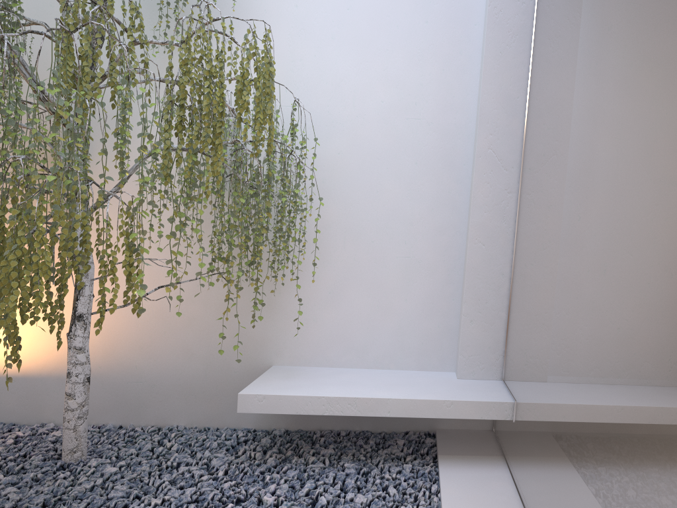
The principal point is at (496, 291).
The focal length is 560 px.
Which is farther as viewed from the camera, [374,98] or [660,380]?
[374,98]

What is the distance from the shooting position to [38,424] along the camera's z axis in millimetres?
3386

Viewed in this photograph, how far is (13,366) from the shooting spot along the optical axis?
3342mm

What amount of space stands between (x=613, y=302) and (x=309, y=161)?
252 centimetres

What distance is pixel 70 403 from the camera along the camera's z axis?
2850mm

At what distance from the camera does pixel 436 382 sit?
3379 mm

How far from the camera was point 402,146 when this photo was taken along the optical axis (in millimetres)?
3533

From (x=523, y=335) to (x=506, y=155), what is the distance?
1178mm

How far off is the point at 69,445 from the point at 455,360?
2122 mm

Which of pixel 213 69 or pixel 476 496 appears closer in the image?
pixel 213 69

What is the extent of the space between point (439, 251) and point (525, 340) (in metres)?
1.02

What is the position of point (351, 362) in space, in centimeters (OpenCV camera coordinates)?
(-92, 46, 360)

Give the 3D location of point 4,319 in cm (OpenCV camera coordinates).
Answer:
(-172, 10, 195)

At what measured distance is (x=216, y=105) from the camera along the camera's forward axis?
225 centimetres

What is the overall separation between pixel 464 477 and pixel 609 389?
61.8 inches

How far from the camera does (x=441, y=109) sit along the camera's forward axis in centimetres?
355

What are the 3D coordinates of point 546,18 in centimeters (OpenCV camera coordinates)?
(25, -148, 301)

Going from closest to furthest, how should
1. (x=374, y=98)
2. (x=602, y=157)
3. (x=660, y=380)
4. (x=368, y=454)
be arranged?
(x=660, y=380), (x=602, y=157), (x=368, y=454), (x=374, y=98)

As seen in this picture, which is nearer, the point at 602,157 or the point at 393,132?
the point at 602,157

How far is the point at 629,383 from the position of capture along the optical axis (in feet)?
4.84

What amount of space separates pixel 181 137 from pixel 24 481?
1795 mm

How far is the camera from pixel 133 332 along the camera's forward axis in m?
3.41

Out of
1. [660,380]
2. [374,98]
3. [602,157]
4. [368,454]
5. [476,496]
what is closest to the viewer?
[660,380]
